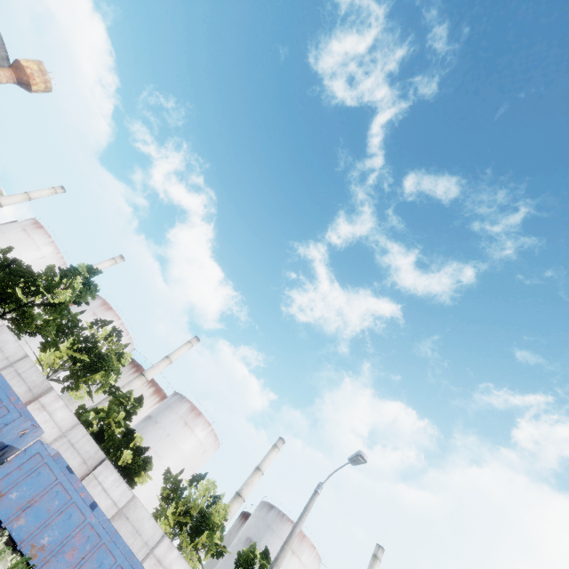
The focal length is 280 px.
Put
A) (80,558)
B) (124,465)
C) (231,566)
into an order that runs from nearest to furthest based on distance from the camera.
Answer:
(80,558) < (124,465) < (231,566)

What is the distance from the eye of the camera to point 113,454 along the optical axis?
69.8 feet

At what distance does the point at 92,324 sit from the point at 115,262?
126 ft

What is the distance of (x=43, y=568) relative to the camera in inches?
404

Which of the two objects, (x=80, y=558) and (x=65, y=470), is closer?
(x=80, y=558)

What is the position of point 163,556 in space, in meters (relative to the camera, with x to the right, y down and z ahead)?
(-7.05, 15.83, 16.53)

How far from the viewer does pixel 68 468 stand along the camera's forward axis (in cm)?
1502

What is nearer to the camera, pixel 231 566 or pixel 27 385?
pixel 27 385

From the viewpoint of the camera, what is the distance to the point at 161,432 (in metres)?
44.9

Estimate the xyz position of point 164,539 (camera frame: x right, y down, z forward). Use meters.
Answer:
(-7.18, 15.18, 16.95)

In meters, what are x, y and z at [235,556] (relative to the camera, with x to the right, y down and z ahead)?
(-7.45, 41.16, 42.97)

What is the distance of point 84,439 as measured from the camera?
18.0 meters

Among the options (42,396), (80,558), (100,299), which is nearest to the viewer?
(80,558)

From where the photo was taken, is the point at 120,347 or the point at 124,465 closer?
the point at 124,465

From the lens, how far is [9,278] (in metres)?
22.1

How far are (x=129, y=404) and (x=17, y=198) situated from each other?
56.3 m

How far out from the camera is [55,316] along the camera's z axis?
25172 millimetres

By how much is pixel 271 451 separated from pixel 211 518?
3442 cm

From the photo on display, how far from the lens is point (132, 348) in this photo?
182 ft

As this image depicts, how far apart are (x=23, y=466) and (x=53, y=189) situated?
68.3 meters

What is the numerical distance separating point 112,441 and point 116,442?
0.35 metres

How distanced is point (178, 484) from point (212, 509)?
11.6 ft

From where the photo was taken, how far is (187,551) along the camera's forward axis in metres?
18.6
